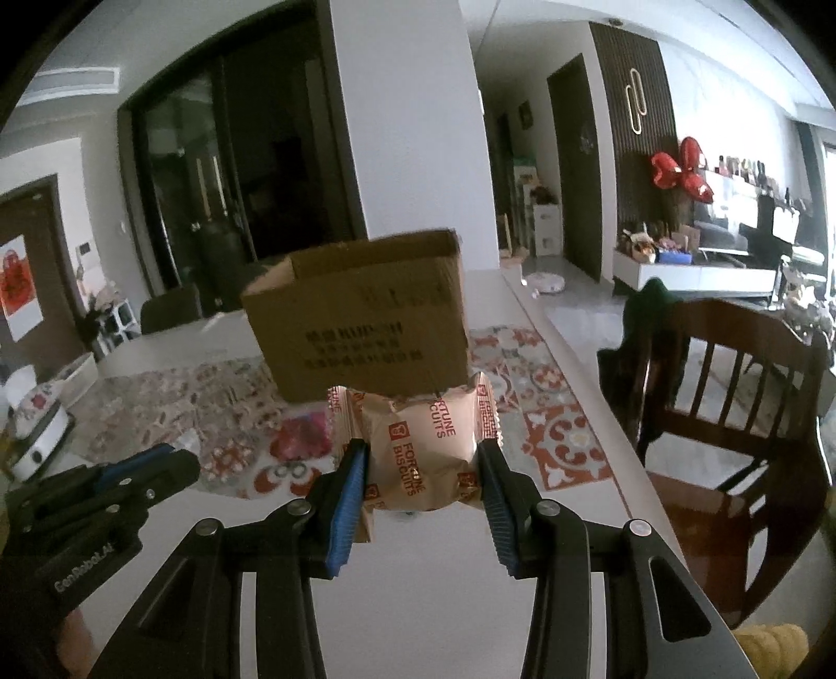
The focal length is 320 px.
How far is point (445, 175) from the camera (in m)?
1.24
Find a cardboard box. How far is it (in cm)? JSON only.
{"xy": [361, 314], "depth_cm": 30.0}
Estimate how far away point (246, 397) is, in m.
0.40
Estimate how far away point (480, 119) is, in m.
1.10
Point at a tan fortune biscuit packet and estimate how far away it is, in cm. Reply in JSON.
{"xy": [422, 442], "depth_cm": 11.0}
